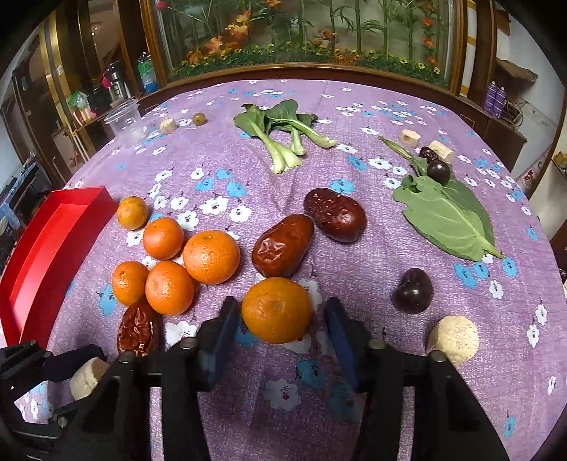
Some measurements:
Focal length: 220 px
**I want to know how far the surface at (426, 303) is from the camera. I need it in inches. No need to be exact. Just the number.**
4

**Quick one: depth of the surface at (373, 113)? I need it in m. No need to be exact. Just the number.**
0.31

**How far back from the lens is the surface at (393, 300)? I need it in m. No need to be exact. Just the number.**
0.12

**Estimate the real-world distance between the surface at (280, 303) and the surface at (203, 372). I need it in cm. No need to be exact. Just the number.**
5

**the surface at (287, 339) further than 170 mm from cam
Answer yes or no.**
no

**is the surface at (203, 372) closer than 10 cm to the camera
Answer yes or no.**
yes

